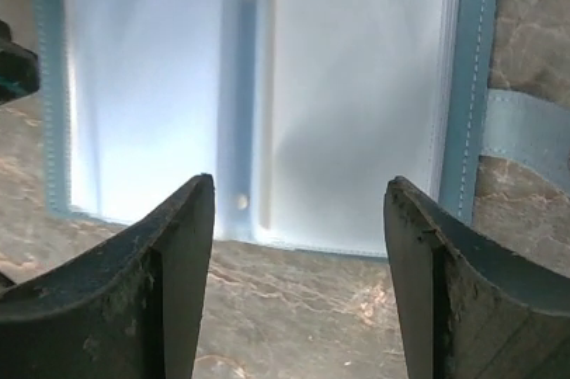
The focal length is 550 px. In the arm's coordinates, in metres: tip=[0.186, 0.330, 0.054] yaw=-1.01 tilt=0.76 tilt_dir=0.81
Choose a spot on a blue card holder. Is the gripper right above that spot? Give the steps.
Blue card holder: pixel (305, 75)
Where the gripper would land: (321, 163)
Gap right in the image: about -0.004 m
Gap up in the image: about 0.029 m
Image right, in the arm's axes = (cos(yaw), sin(yaw)) = (cos(-1.01), sin(-1.01)) = (0.532, -0.847)
Image up, in the arm's axes = (-sin(yaw), cos(yaw)) = (0.847, 0.532)
Move = gap right * image right + gap up * image up = -0.004 * (0.532, -0.847) + 0.029 * (0.847, 0.532) = (0.022, 0.019) m
New position = tip + move = (0.186, 0.330) + (0.022, 0.019) = (0.208, 0.349) m
Distance to move = sqrt(0.022^2 + 0.019^2) = 0.029 m
Lined up (within 0.02 m)? 0.029 >= 0.02, so no
